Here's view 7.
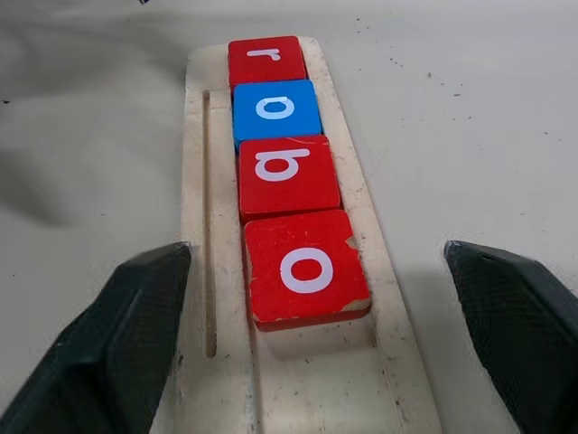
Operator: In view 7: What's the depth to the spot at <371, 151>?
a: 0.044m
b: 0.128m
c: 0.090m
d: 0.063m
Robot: b
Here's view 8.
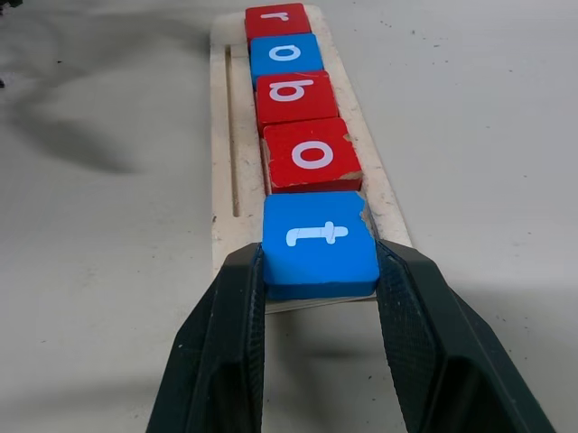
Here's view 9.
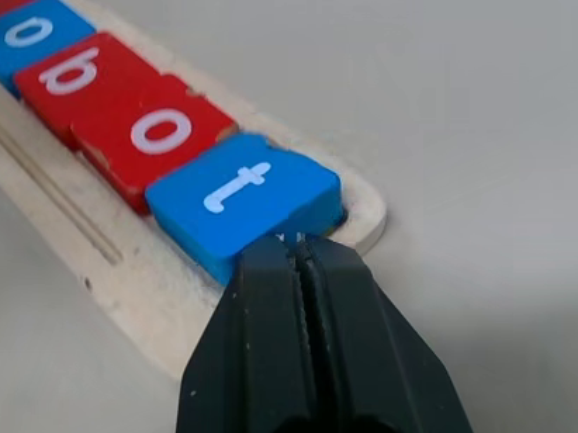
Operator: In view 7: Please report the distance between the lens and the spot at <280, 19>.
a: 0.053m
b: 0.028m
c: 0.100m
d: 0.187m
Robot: d
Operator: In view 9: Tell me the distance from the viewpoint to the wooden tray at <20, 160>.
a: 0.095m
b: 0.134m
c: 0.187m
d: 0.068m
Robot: b
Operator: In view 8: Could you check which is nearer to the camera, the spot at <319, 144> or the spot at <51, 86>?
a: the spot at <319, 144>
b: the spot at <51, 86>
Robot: a
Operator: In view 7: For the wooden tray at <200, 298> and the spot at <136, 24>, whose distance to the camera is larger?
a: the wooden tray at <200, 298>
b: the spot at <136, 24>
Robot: b
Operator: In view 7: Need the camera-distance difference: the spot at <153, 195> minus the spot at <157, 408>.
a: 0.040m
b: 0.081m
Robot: a
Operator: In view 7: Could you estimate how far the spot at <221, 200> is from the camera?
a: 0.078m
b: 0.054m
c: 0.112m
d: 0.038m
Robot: c
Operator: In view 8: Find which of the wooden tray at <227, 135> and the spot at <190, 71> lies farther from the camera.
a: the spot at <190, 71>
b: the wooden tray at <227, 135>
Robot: a
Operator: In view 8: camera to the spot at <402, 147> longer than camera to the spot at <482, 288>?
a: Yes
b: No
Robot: a
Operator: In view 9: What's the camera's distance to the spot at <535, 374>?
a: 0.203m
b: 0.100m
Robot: b
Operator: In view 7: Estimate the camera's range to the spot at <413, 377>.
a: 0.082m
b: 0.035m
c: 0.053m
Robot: a
